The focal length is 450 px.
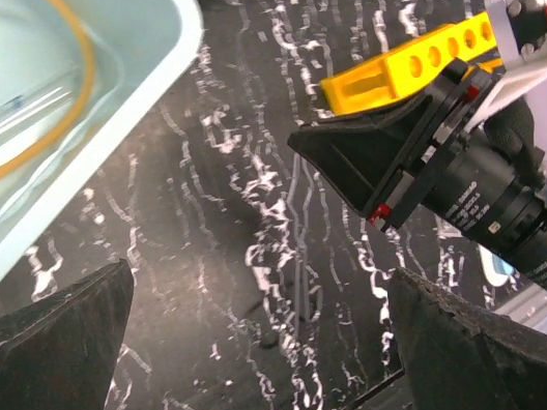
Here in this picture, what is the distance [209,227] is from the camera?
1.364 feet

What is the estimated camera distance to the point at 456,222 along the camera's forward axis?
0.873 feet

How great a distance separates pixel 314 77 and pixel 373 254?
0.697 feet

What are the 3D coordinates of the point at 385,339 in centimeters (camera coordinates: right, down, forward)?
(13.5, 16.1, 53.6)

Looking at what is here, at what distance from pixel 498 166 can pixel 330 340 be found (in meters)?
0.30

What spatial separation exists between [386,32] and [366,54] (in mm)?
46

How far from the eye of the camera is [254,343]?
44.0cm

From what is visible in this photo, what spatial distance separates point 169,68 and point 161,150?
0.15 metres

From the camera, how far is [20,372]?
3.14 inches

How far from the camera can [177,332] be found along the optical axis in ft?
1.30

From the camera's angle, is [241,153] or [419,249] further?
[419,249]

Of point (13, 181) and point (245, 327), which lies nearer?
point (13, 181)

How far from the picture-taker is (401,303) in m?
0.13

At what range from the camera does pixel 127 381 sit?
1.224 feet

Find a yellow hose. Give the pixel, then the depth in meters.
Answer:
(65,117), 0.338 meters

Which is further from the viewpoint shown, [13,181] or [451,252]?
[451,252]

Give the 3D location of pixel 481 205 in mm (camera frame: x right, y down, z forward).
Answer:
(115, 0, 251)

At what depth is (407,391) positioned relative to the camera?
0.56m
